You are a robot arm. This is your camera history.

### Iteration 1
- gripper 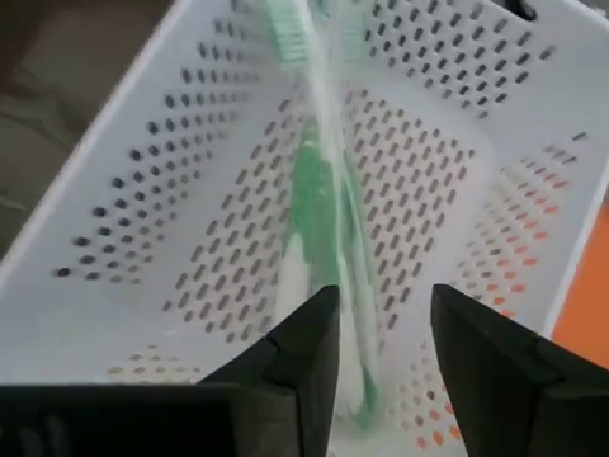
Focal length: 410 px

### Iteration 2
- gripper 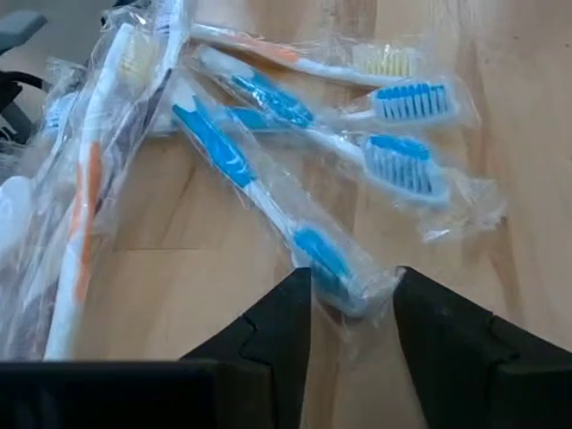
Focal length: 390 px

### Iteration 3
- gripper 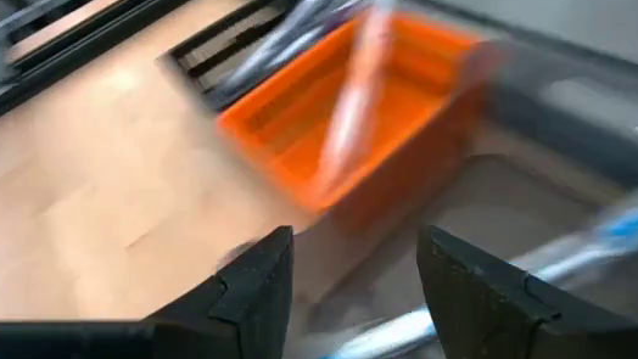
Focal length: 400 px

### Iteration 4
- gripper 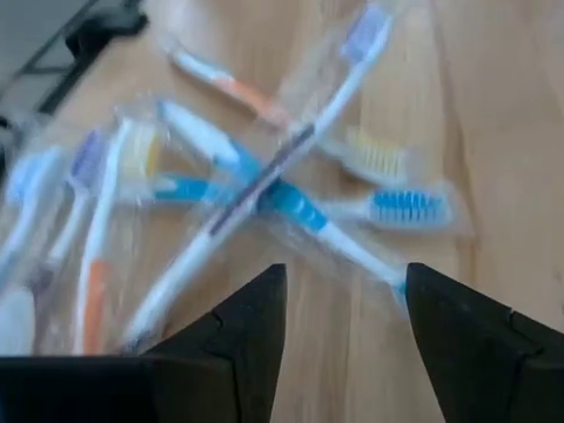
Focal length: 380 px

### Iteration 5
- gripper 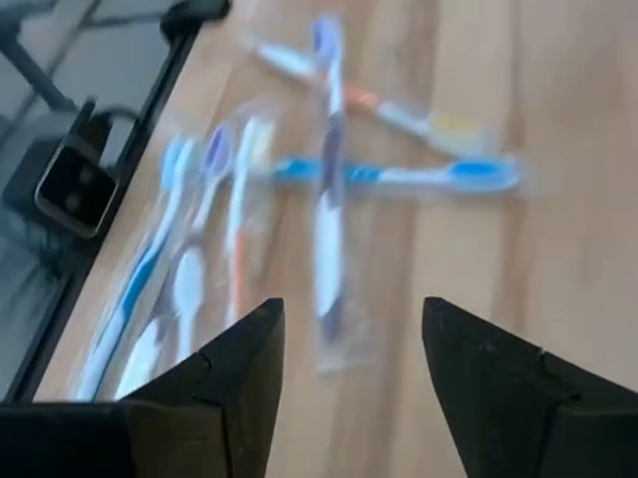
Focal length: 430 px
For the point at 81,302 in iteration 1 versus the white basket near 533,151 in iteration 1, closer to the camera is the point at 81,302 in iteration 1.
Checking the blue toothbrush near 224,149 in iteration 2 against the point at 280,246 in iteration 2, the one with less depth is the point at 280,246 in iteration 2.
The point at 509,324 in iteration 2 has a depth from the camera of 67 mm.
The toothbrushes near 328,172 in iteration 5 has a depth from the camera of 235 mm.
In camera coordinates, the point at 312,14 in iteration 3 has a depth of 318 mm.
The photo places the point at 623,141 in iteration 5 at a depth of 202 mm.
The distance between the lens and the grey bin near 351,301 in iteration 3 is 227 mm.
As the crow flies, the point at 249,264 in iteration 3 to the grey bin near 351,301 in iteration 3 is 160 mm.
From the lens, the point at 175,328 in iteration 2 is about 118 mm away.
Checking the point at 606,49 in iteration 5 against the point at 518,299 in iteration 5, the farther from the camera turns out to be the point at 606,49 in iteration 5.
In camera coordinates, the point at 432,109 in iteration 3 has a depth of 218 mm.
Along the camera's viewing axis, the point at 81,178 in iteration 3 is 354 mm out.
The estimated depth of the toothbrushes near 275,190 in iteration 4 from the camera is 159 mm.
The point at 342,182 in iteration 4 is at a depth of 166 mm.
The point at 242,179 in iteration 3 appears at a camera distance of 305 mm.
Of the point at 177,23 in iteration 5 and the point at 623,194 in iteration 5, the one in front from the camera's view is the point at 623,194 in iteration 5.
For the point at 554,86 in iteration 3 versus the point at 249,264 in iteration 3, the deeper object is the point at 554,86 in iteration 3.
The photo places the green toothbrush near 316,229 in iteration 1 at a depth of 195 mm.
